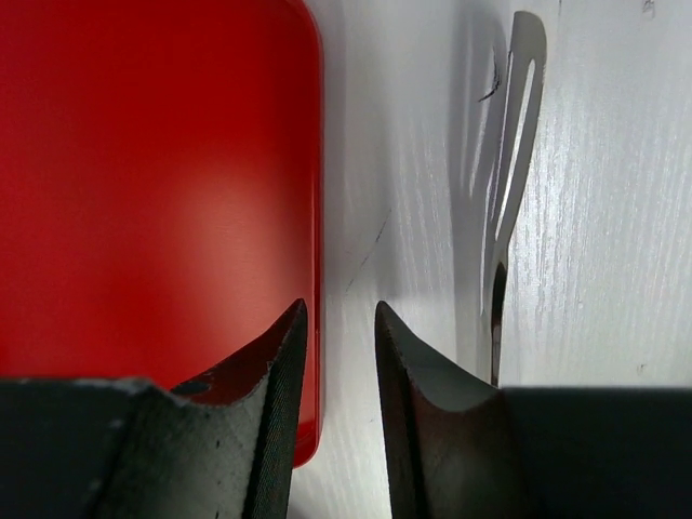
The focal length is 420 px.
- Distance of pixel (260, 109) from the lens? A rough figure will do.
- 13 centimeters
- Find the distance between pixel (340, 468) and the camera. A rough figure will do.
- 20 centimeters
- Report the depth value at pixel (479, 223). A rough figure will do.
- 14 centimeters
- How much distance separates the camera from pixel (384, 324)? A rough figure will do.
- 12 centimeters
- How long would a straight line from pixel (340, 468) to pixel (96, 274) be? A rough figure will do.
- 14 centimeters
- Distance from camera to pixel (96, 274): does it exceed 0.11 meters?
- Yes
